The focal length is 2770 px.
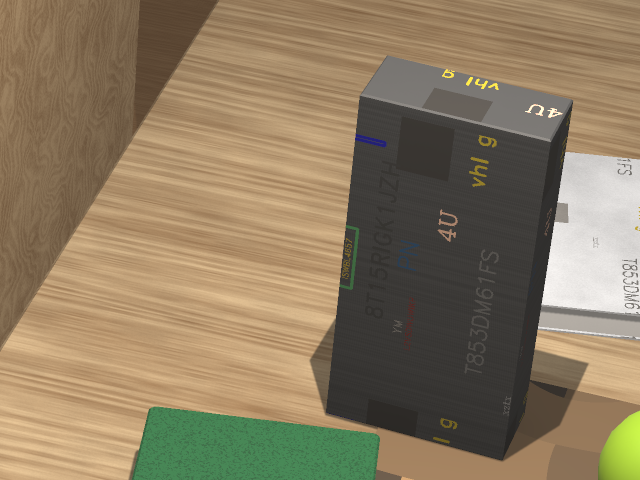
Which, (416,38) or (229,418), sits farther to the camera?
(416,38)

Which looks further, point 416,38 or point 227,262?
point 416,38

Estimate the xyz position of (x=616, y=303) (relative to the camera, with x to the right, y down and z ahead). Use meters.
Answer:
(0.146, 0.031, 1.364)

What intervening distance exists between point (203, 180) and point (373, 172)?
25.5 cm

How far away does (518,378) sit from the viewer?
1.257 meters

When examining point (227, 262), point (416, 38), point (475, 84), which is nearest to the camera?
point (475, 84)

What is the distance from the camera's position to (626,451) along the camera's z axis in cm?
120.6

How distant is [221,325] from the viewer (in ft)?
4.417

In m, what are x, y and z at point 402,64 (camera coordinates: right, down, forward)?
(0.036, -0.077, 1.223)

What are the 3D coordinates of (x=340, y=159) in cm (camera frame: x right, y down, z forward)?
(1.1, -4.3, 148.6)

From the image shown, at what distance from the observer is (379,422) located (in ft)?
4.211

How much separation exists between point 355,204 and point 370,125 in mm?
42

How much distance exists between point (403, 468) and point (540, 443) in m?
0.070

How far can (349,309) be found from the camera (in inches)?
49.48

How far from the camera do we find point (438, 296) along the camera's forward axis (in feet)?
4.060

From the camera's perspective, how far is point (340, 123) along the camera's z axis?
4.979 feet

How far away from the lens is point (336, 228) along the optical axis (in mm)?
1428

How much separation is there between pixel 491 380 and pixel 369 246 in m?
0.083

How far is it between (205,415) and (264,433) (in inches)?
1.12

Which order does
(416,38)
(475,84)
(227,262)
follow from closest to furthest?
(475,84) → (227,262) → (416,38)

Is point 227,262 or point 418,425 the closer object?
point 418,425

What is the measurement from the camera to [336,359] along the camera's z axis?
127.3 cm

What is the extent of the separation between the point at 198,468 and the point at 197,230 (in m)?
0.234
